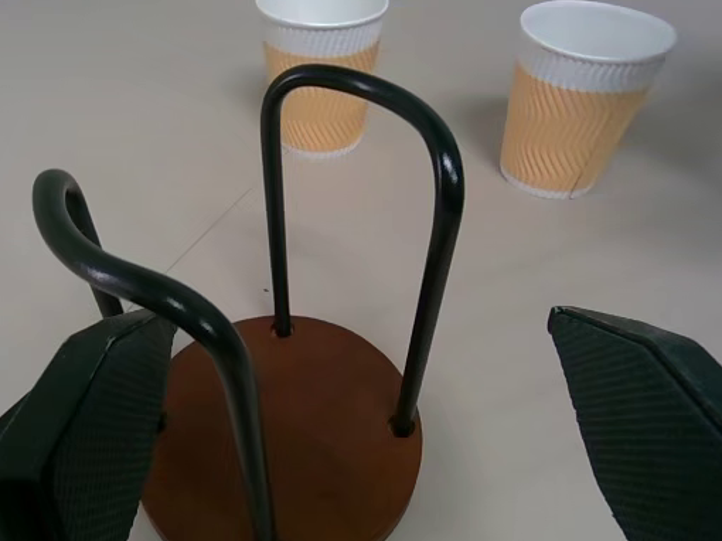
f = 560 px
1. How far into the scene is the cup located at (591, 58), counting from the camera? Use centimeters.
25.0
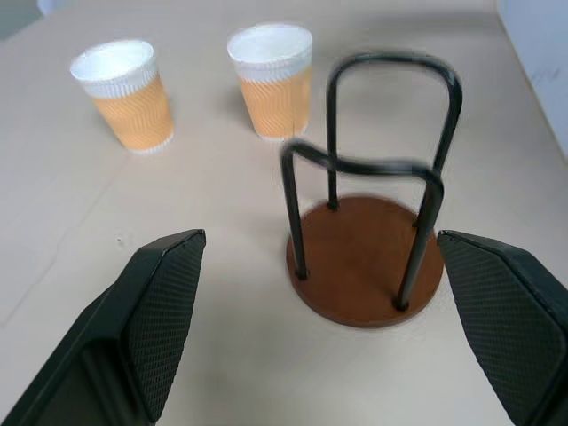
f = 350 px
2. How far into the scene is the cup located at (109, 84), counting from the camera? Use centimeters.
28.8
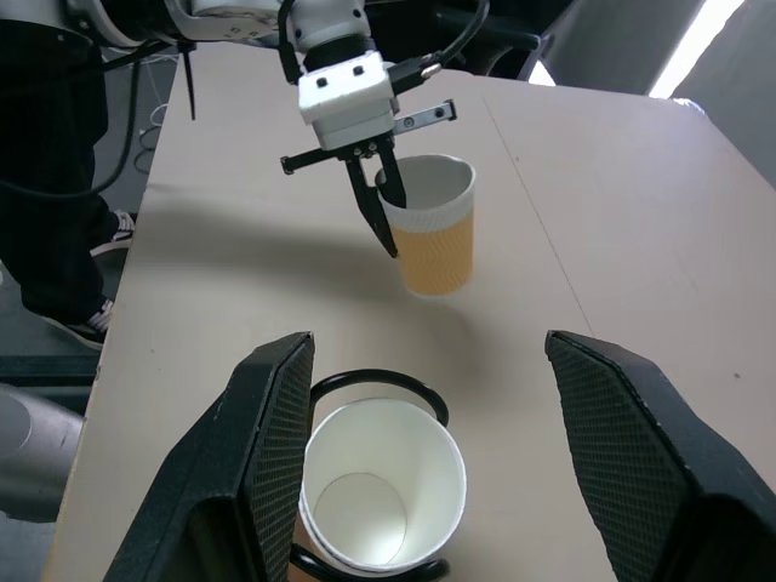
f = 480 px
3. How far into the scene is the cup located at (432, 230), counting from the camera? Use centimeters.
31.9
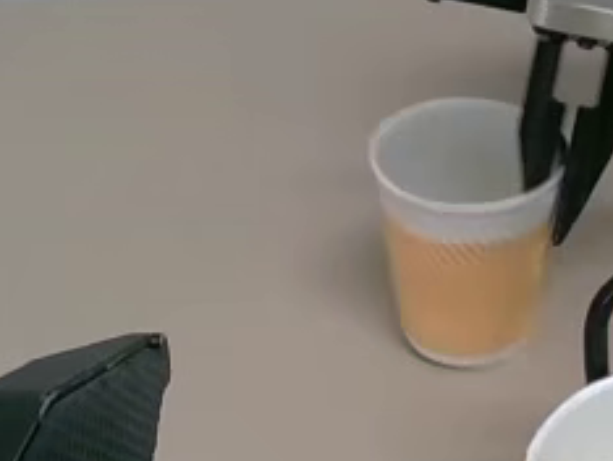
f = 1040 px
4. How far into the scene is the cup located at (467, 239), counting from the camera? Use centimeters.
35.3
